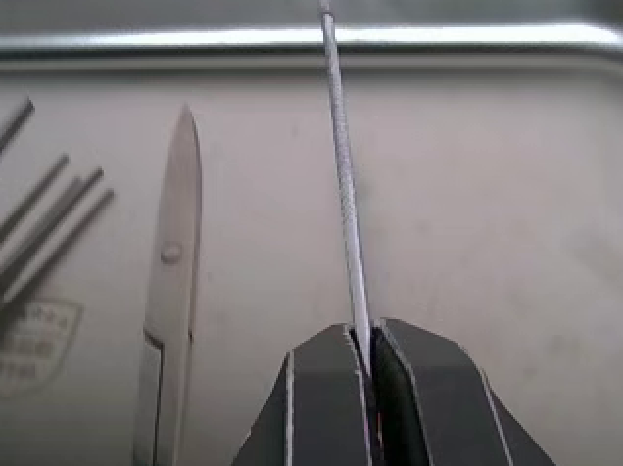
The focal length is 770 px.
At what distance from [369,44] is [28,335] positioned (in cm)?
10.6

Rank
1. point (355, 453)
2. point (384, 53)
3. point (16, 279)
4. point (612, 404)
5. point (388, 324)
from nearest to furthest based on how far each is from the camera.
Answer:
point (355, 453), point (388, 324), point (612, 404), point (16, 279), point (384, 53)

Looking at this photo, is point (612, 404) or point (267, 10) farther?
point (267, 10)

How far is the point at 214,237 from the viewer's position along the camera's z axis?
160 millimetres

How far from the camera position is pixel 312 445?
68 mm

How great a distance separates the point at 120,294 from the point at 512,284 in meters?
0.076

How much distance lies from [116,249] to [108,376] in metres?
0.031

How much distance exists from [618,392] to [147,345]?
0.274ft

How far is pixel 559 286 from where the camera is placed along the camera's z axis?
14.1cm

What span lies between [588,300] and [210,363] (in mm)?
69

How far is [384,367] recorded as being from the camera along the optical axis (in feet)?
0.275

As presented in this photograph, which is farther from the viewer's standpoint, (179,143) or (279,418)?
(179,143)

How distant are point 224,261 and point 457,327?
4.8 cm

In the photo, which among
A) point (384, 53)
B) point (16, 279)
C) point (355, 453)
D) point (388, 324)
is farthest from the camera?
point (384, 53)

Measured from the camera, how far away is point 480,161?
0.539 feet

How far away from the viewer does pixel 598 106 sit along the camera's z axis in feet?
0.562

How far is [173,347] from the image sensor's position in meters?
0.143

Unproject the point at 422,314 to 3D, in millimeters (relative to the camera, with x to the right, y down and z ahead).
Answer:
(20, 15, 140)

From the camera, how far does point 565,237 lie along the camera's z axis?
0.487 ft

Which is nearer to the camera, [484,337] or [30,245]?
[484,337]

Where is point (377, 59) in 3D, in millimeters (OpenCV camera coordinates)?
(16, -42, 191)

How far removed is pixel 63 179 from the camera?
17.9cm

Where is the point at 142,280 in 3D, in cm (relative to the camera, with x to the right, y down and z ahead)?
(-3.4, 1.0, 15.5)
